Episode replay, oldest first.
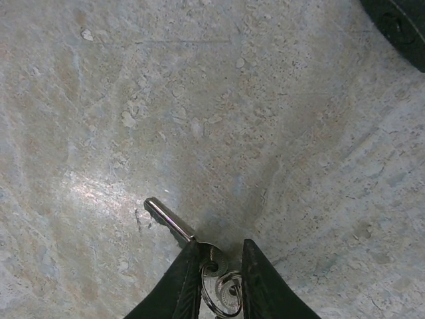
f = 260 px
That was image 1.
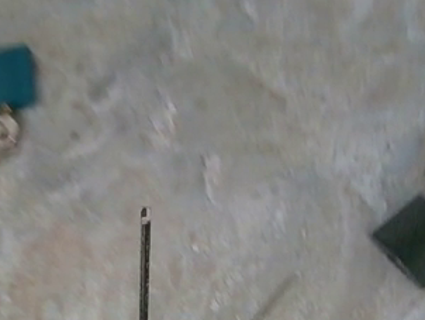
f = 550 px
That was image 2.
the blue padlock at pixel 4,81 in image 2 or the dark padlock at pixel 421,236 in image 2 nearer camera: dark padlock
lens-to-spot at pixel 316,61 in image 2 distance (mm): 293
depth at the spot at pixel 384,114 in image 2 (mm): 280
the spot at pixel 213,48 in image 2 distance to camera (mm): 303
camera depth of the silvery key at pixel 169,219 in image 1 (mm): 97
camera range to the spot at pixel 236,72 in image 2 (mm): 297
